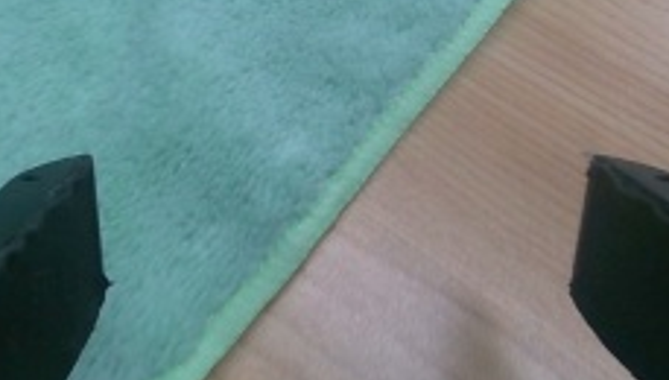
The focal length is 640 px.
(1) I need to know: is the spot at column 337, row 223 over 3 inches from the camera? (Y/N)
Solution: Y.
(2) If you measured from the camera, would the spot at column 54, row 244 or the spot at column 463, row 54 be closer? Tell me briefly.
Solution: The spot at column 54, row 244 is closer.
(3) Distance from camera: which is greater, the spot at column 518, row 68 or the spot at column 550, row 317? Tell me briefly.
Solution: Looks like the spot at column 518, row 68.
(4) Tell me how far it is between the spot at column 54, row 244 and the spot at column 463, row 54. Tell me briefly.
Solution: ~4.6 inches
